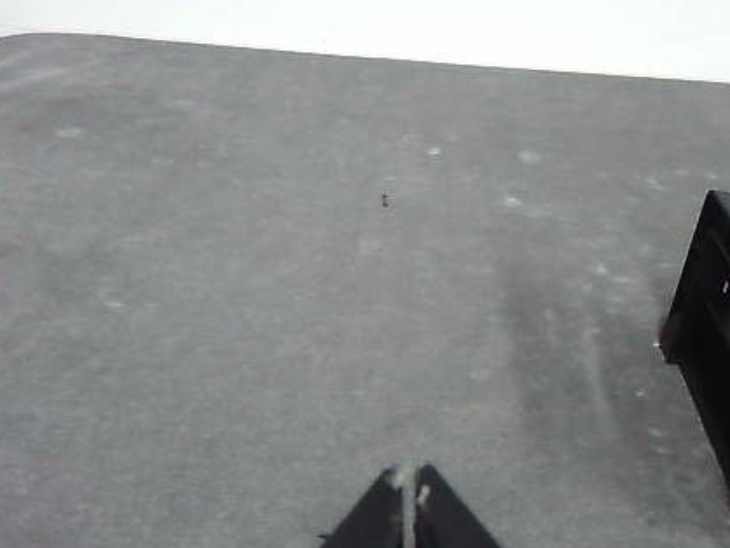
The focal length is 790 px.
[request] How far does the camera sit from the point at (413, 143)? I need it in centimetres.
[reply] 54.7 centimetres
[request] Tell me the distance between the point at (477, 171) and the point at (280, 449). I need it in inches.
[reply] 10.8 inches
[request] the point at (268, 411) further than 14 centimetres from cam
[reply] Yes
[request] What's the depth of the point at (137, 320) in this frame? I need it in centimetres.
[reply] 35.9 centimetres
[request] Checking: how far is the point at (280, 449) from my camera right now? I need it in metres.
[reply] 0.291 metres
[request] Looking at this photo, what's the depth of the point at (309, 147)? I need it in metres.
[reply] 0.534 metres
